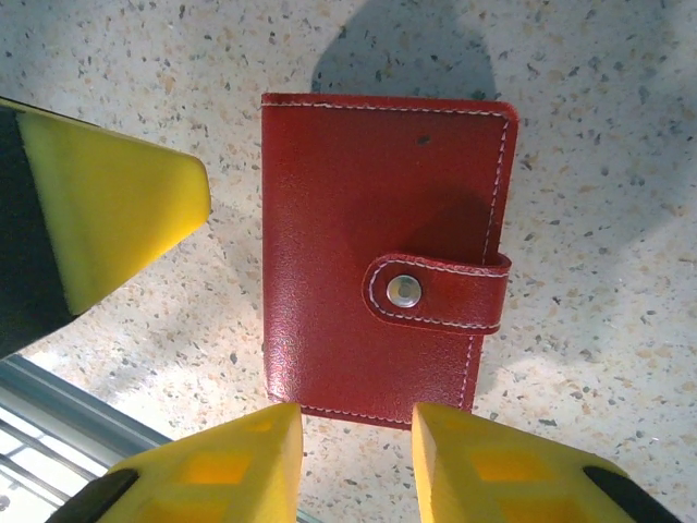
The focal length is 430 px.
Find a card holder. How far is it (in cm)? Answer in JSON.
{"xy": [381, 218], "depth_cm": 12.1}
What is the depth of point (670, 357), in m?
0.129
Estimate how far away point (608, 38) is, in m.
0.111
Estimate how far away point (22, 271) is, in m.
0.072
